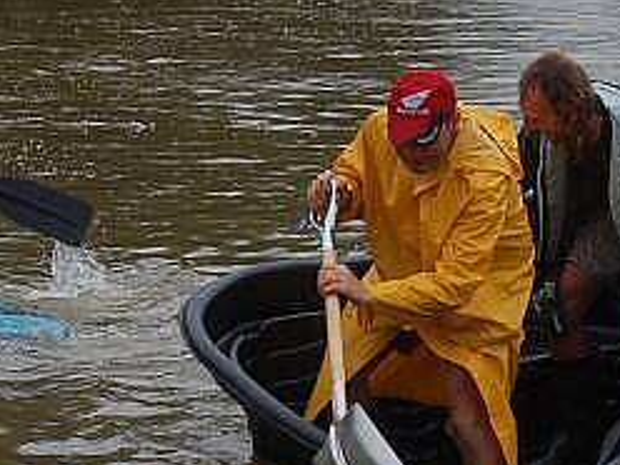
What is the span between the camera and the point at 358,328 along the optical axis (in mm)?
7950

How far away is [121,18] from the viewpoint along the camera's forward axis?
19.6 metres

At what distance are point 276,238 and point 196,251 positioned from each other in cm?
43

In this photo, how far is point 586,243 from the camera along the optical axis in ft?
26.9

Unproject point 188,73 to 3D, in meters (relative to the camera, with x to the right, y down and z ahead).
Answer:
(-0.77, -1.01, 16.85)

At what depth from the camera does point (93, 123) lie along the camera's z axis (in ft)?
48.6

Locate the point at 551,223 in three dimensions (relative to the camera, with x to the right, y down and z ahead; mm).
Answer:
(739, -27, 8153)

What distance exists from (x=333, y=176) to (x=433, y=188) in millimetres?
337

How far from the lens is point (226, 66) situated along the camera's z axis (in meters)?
17.3

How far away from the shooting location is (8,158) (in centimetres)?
1356

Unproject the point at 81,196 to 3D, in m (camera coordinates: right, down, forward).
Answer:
(-1.10, -0.17, 12.68)

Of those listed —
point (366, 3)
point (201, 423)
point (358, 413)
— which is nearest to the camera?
point (358, 413)

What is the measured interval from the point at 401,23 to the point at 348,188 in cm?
1194

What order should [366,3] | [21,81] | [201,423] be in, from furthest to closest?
[366,3], [21,81], [201,423]

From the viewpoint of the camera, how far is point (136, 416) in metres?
8.77

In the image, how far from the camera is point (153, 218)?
478 inches

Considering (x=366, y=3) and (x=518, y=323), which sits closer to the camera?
(x=518, y=323)

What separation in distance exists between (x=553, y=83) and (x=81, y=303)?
333 cm

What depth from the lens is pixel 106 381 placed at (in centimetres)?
922

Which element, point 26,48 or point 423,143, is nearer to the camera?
point 423,143

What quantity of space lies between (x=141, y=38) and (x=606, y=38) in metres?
3.29

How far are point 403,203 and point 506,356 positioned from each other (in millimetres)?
535
